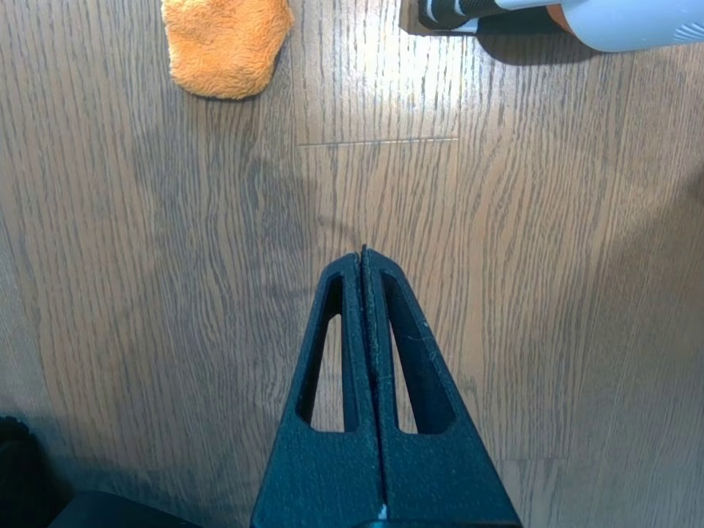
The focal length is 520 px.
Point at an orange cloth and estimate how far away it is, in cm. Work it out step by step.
Pixel: (226, 33)
Edge pixels: (169, 49), (278, 49)
Span in pixels = 278 - 169 = 109 px
Real span ≈ 7.9 cm
Distance from the camera = focal length * real span / span in pixels = 520 * 7.9 / 109 = 37.7 cm
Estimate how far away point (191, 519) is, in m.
0.54
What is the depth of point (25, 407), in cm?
49.5
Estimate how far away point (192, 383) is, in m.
0.48
